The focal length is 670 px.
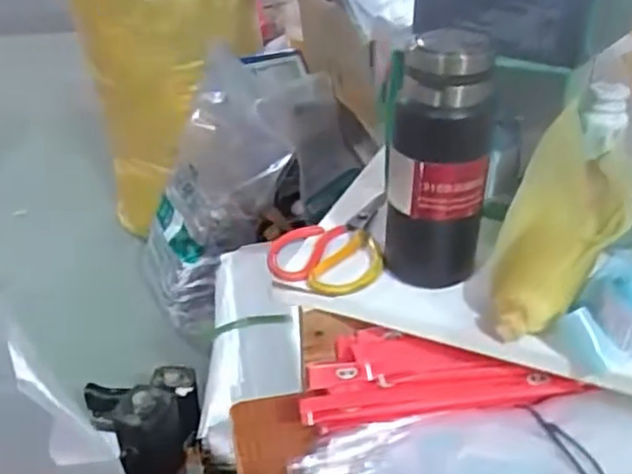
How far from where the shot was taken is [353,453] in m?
0.568

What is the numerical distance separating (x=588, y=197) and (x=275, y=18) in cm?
224.7

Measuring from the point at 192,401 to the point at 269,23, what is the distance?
1911 mm

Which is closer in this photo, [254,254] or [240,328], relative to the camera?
[240,328]

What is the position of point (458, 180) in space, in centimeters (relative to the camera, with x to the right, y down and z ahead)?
(11.4, -4.5, 54.4)

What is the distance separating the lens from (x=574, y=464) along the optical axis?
0.522 m

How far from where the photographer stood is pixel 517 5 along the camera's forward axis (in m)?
0.629

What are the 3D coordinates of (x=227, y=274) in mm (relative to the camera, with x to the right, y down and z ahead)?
(-158, 66, 1184)

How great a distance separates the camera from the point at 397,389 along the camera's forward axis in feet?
1.908

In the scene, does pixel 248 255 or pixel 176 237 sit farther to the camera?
pixel 176 237

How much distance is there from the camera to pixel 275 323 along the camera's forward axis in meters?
1.045

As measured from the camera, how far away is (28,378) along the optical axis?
515 millimetres

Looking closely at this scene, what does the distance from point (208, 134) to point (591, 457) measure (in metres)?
1.064

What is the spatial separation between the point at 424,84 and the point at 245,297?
719 mm

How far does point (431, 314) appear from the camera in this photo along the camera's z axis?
587 mm

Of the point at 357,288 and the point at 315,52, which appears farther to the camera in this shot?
the point at 315,52

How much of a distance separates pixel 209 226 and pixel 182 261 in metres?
0.096

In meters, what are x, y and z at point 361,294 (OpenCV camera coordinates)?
(0.040, 0.052, 0.601)

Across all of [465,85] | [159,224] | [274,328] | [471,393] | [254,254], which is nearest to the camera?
[465,85]

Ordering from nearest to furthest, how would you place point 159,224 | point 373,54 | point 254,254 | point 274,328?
1. point 274,328
2. point 254,254
3. point 373,54
4. point 159,224

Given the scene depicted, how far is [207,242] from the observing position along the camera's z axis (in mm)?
1465

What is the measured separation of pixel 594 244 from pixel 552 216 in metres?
0.041

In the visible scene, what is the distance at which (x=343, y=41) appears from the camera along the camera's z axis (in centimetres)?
144.8
